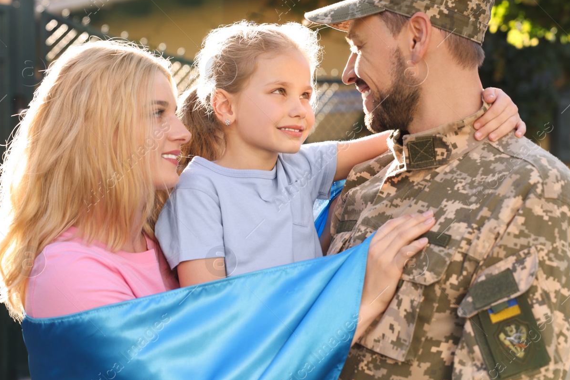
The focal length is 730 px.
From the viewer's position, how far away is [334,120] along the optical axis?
5.11 meters

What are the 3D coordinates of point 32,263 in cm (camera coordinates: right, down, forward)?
(-71, 21, 209)

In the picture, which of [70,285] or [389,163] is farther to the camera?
[389,163]

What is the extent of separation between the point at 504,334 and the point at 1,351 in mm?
3031

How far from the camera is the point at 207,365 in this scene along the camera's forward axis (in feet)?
6.36

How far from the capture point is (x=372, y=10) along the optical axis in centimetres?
212

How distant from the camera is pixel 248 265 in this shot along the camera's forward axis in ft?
7.23

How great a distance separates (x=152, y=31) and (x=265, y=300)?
8.10m

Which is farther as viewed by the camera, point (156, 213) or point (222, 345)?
point (156, 213)

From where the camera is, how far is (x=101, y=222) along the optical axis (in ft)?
7.22

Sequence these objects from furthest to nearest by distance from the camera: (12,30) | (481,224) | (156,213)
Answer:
(12,30), (156,213), (481,224)

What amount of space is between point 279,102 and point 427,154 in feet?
1.69

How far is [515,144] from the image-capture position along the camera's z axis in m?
2.03

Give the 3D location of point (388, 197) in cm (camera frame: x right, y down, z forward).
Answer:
(31, 2, 215)

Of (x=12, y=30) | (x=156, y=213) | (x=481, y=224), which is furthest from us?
(x=12, y=30)

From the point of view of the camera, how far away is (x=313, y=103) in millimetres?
2532

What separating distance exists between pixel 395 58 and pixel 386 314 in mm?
751

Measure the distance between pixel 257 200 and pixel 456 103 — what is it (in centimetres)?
68

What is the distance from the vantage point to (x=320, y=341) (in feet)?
6.39

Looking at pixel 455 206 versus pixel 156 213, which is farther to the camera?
pixel 156 213

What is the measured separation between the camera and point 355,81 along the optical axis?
230 cm

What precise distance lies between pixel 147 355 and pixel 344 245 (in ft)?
2.19

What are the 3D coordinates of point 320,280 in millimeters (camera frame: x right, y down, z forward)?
(100, 252, 2025)
